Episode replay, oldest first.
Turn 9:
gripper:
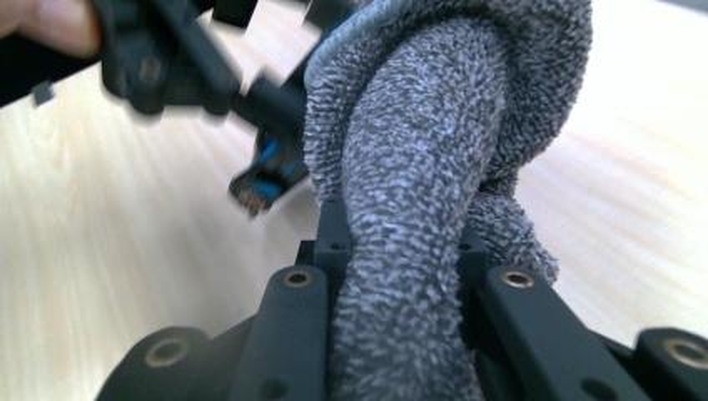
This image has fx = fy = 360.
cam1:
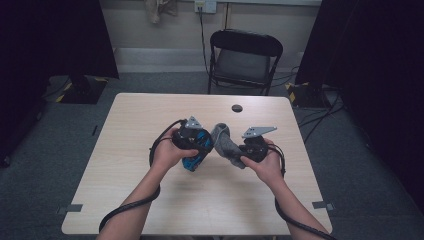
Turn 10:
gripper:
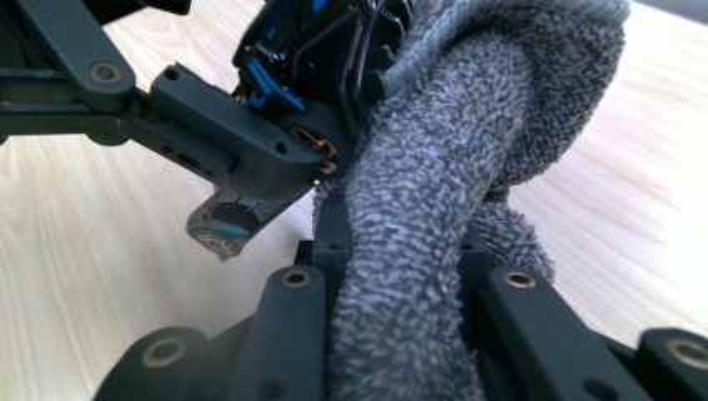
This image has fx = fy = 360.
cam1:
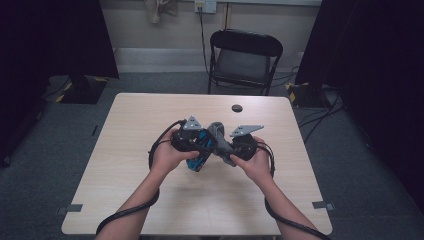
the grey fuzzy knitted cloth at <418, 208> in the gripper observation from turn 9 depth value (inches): 2.8
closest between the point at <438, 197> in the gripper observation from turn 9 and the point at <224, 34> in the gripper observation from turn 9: point at <438, 197> in the gripper observation from turn 9
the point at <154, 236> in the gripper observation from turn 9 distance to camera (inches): 10.5
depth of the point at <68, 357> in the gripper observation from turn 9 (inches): 8.7
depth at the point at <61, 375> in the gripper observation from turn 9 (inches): 8.5
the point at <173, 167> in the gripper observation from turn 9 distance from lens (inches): 12.1
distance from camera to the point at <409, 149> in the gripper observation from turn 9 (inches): 3.0
